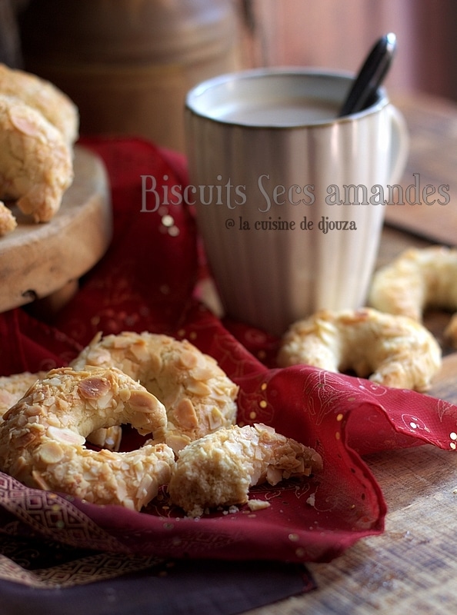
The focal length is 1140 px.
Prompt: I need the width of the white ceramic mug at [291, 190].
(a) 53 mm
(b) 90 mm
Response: b

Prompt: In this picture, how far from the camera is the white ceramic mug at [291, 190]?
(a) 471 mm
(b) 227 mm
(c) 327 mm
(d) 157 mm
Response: a

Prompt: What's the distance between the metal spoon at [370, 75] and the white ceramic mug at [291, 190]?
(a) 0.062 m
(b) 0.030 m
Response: a

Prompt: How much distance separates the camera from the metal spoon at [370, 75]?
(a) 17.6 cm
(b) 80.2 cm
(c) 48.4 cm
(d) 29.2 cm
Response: c

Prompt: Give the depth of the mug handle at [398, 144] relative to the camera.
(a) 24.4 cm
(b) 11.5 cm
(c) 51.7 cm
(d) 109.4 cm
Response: c

